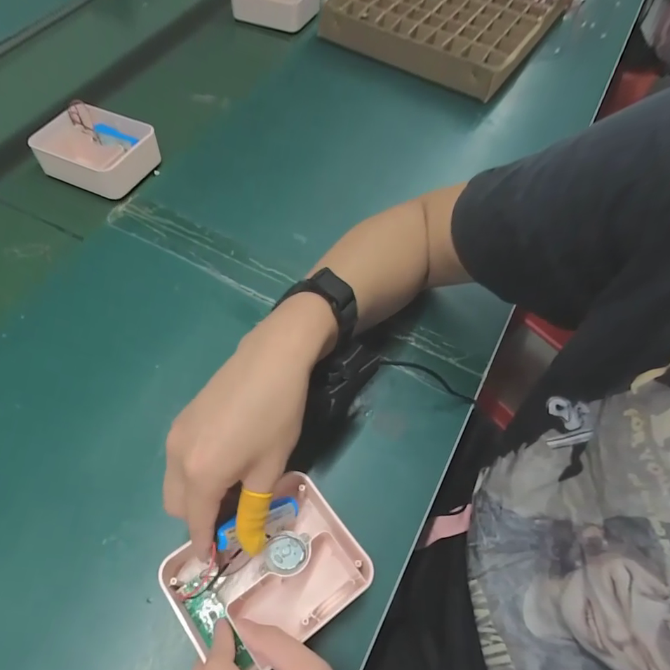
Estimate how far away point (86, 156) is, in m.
0.542
